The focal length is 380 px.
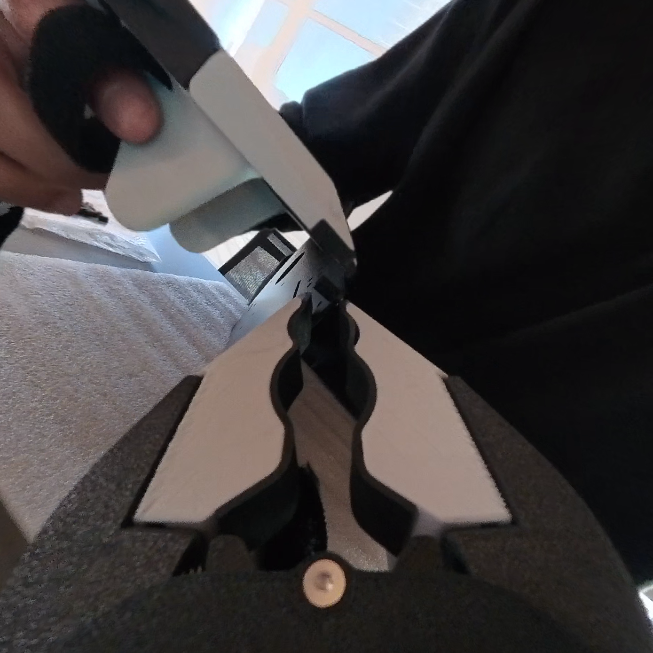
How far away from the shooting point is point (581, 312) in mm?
252

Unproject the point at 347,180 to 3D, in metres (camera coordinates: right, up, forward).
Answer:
(0.022, 0.142, 0.375)

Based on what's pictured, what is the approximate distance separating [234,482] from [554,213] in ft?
0.950

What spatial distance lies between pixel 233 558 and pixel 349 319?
7.7cm

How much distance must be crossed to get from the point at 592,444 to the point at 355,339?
0.764 feet

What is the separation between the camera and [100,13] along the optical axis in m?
0.100

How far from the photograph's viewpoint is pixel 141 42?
0.099 meters

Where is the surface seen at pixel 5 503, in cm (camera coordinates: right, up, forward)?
(-11.3, -6.3, 13.4)

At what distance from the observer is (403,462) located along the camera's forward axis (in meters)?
0.072

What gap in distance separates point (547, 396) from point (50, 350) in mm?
313

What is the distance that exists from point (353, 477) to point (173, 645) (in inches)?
1.57

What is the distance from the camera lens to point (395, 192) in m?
0.339

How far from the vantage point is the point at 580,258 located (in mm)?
260

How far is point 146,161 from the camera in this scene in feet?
0.381

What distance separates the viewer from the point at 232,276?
166.3 cm

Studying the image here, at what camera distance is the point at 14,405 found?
0.545ft

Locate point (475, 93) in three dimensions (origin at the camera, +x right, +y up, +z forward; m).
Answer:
(0.117, 0.182, 0.300)

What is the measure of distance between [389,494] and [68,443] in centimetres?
16.0
